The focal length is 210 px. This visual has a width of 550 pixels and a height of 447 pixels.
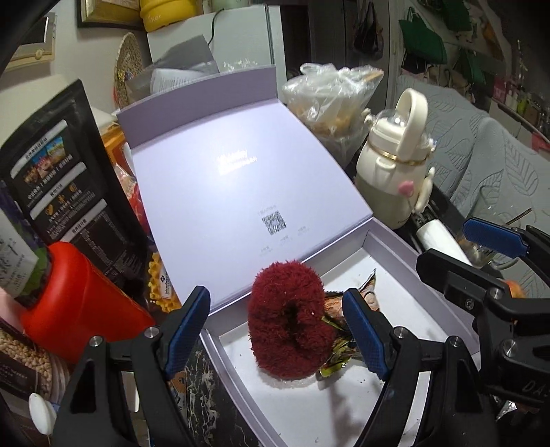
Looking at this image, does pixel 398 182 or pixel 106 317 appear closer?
pixel 106 317

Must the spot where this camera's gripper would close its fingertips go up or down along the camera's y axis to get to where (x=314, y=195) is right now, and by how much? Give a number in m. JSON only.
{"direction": "up", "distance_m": 0.074}

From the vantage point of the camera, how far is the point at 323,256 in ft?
0.689

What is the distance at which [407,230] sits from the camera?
0.915ft

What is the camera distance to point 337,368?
0.149m

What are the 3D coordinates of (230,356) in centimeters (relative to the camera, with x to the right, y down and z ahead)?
(-4.4, 12.6, 18.6)

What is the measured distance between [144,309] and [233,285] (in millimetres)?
133

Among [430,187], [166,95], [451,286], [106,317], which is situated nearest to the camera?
[451,286]

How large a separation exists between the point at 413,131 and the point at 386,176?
0.212ft

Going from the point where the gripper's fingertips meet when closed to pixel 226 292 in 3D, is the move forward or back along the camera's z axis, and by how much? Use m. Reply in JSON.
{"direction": "forward", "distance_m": 0.043}

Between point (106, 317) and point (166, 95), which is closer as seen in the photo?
point (106, 317)

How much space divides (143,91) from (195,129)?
0.800 feet

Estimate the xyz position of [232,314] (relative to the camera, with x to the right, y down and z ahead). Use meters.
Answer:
(-0.038, 0.075, 0.182)

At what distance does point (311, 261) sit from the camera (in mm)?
201

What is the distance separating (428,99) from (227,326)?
2.885ft

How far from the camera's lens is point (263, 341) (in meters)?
0.145

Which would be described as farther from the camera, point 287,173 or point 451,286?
point 287,173

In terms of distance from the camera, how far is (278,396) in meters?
0.156

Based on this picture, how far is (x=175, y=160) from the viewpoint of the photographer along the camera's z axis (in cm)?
20.9

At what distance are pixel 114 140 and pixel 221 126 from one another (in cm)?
24.9

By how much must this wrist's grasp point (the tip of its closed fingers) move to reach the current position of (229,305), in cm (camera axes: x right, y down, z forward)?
(-3.8, 2.7, 4.1)

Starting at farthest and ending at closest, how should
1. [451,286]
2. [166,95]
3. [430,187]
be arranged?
1. [430,187]
2. [166,95]
3. [451,286]

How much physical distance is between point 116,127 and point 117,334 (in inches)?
15.62

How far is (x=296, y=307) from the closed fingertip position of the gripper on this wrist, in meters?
0.025

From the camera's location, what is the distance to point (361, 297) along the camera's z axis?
100 millimetres

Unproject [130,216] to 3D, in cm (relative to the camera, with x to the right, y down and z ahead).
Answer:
(-16.8, -2.0, 20.5)

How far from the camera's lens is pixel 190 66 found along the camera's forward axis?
0.274m
